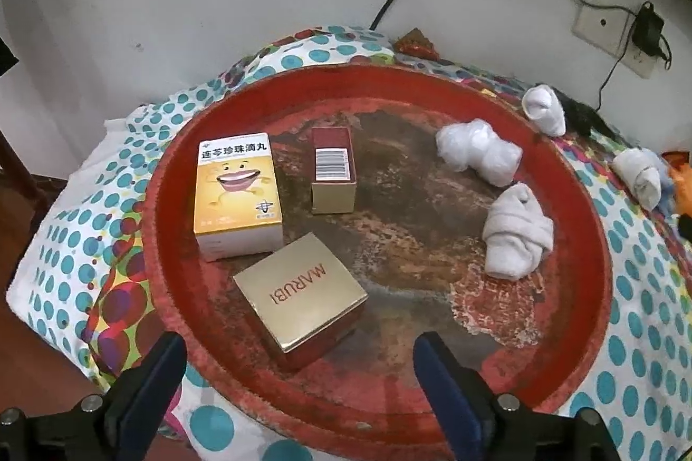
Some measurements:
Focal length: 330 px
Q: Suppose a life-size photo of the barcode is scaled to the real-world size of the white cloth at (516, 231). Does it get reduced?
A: No
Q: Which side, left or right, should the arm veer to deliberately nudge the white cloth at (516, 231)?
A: Right
